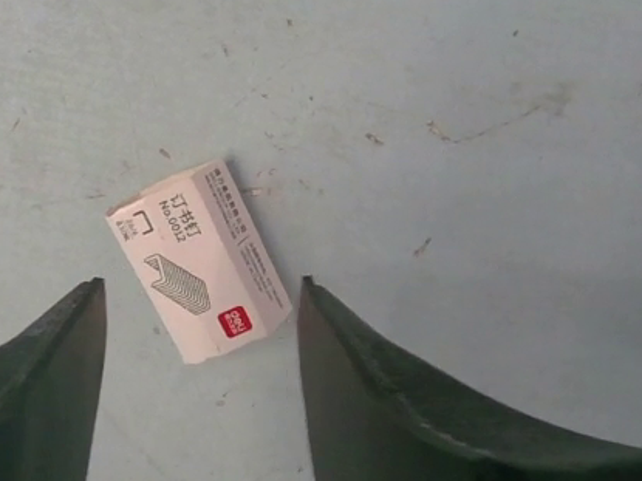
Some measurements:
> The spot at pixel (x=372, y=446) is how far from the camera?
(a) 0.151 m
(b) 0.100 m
(b) 0.100 m
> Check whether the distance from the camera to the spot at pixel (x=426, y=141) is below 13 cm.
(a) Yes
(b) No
(b) No
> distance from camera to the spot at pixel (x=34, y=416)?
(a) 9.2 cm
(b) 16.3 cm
(a) 9.2 cm
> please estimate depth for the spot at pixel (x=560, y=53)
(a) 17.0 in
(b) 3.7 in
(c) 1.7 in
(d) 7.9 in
(d) 7.9 in
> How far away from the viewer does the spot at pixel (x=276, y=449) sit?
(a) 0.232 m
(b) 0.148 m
(a) 0.232 m
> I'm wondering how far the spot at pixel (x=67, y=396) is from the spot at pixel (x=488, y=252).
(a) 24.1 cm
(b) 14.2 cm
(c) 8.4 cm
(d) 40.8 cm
(b) 14.2 cm
